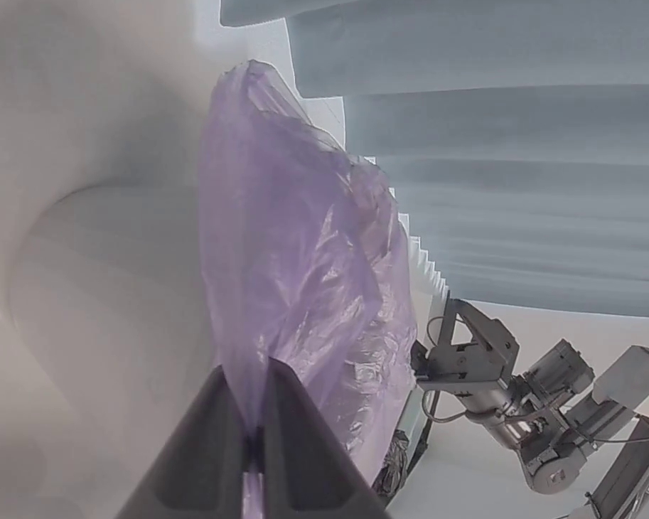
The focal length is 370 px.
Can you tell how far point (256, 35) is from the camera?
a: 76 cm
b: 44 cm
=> b
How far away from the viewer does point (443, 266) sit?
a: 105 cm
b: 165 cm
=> b
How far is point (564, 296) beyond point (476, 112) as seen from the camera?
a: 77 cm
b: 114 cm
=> b
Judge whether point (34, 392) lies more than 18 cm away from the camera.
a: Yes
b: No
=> a
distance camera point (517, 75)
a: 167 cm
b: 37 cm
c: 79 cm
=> b
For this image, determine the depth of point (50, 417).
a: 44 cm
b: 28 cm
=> b
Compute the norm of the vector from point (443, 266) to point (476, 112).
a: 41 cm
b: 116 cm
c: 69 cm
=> b
